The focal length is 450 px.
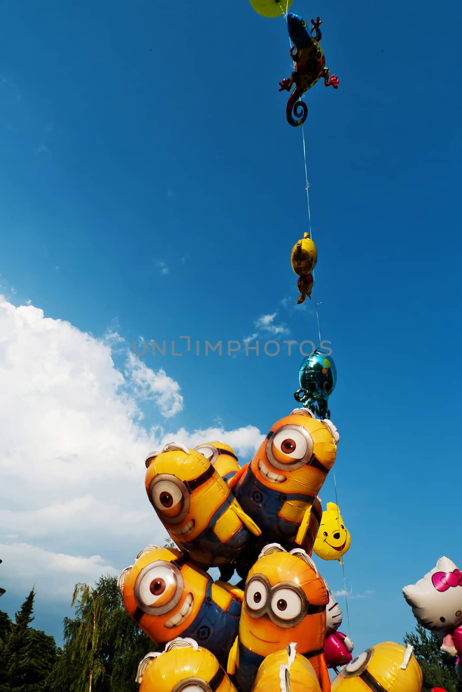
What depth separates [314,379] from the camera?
8422 mm

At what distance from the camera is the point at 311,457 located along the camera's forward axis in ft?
17.4

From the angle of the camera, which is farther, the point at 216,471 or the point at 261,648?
the point at 216,471

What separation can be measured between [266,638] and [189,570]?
1.34 meters

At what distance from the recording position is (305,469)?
5270 mm

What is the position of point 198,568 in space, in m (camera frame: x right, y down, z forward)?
(-0.40, 2.77, 5.54)

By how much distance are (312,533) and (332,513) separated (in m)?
3.66

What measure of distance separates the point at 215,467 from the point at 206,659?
244 cm

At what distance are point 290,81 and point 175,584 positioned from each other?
28.8 ft

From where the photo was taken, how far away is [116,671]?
48.5 ft

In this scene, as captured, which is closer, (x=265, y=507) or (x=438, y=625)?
(x=265, y=507)

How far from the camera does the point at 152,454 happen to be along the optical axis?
5711mm

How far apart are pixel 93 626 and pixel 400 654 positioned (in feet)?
46.3

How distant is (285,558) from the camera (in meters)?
4.74

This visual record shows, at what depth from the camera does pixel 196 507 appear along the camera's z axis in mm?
5191

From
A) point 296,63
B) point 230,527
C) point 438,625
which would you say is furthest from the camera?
point 296,63

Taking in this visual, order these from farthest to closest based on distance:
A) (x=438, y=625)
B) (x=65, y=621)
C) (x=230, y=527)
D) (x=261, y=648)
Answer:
(x=65, y=621)
(x=438, y=625)
(x=230, y=527)
(x=261, y=648)

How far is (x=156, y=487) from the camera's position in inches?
207

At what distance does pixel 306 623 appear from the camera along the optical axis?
445 centimetres

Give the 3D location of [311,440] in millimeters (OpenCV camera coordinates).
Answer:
(972, 1144, 5375)

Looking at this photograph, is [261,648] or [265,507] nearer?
[261,648]

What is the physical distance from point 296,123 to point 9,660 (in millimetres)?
24521

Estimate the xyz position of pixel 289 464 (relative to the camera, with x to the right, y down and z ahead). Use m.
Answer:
(0.69, 1.40, 5.27)
